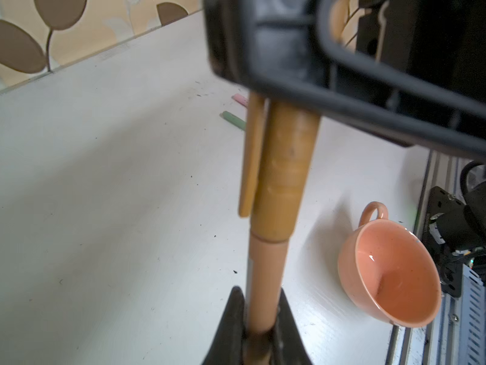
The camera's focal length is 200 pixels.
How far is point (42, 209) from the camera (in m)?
0.27
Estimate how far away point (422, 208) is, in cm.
40.5
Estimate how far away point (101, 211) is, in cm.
28.7
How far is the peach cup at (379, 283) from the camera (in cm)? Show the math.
True size ≈ 12.1 cm
Edge pixels: (357, 306), (420, 241)
Size in pixels = √((420 - 357)² + (306 - 241)²) = 91 px
Depth = focal length × true size / size in pixels = 200 × 12.1 / 91 = 26.6 cm
